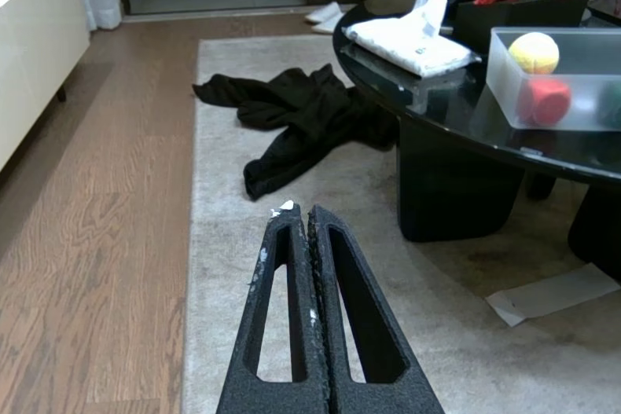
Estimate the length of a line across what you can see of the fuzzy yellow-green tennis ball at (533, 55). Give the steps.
Real span ≈ 5.3 cm
Opposite edges: (522, 67), (551, 38)
Span in the image = √((551 − 522)² + (67 − 38)²) = 41 px
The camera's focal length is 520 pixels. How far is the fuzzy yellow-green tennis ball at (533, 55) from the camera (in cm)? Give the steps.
Depth = focal length × real span / span in the image = 520 × 5.3 / 41 = 67.2 cm
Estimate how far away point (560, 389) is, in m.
0.841
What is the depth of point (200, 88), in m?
1.715
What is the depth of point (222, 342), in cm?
94.3
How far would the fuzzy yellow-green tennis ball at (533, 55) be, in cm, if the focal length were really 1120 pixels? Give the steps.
Depth = focal length × real span / span in the image = 1120 × 5.3 / 41 = 144.8 cm
